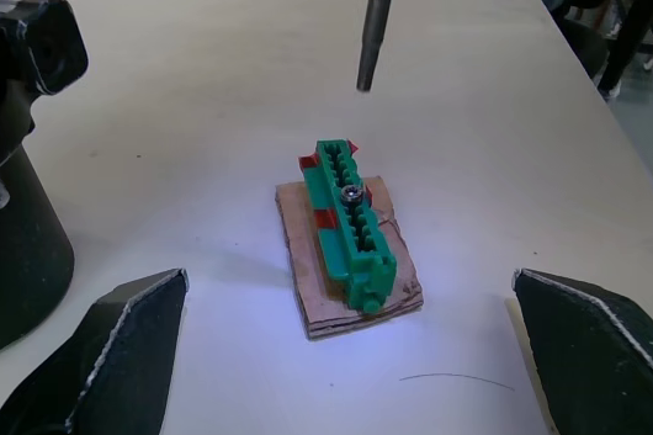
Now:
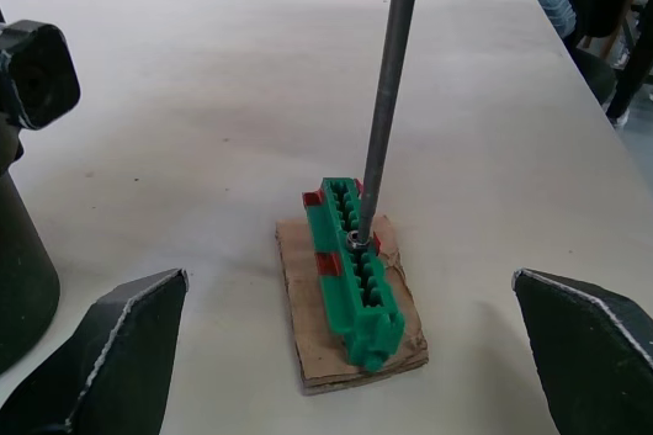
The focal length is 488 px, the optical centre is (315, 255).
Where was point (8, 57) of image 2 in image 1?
[24, 26]
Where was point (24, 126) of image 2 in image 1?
[40, 92]
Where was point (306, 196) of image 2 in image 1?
[302, 160]
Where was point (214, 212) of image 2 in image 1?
[215, 181]
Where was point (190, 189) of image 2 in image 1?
[190, 161]
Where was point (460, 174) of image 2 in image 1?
[449, 135]
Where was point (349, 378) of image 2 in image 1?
[349, 321]
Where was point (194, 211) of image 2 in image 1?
[195, 181]
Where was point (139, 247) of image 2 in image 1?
[146, 216]
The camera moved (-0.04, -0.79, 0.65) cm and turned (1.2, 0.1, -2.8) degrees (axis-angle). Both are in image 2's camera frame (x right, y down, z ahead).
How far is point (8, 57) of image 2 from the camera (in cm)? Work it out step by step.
Match in image 1: (24, 26)
Lens distortion: small
Corrected for the turn = (24, 26) rotated by (-1.2, -0.1, 2.8) degrees = (37, 24)
Disparity in y = 24 - 57 = -33 px
Pixels from centre = 24 - 255 = -231 px
Depth = (focal length × move down - pixels from centre × move ahead) / disparity = (488 × (-0.79) - (-231) × 0.65) / (-33) = (-385.52 - (-150.15)) / (-33) = -235.37 / (-33) = 7.1 cm
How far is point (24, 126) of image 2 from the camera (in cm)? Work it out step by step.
Match in image 1: (40, 92)
Lens distortion: small
Corrected for the turn = (40, 92) rotated by (-1.2, -0.1, 2.8) degrees = (49, 90)
Disparity in y = 90 - 126 = -36 px
Pixels from centre = 90 - 255 = -165 px
Depth = (focal length × move down - pixels from centre × move ahead) / disparity = (488 × (-0.79) - (-165) × 0.65) / (-36) = (-385.52 - (-107.25)) / (-36) = -278.27 / (-36) = 7.7 cm
